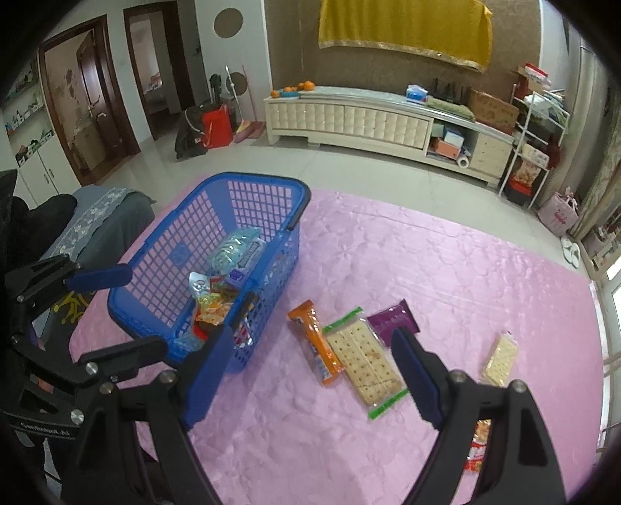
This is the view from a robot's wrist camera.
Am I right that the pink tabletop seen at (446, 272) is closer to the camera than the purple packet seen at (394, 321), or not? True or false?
False
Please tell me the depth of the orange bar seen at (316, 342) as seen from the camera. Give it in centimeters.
Approximately 27.0 centimeters
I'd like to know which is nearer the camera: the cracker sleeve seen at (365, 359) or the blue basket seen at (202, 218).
The cracker sleeve
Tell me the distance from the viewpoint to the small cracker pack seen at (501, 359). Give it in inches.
Approximately 9.3 inches
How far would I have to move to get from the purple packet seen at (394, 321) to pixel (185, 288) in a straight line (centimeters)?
Approximately 30.5 centimeters
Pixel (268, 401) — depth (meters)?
Approximately 0.247 meters
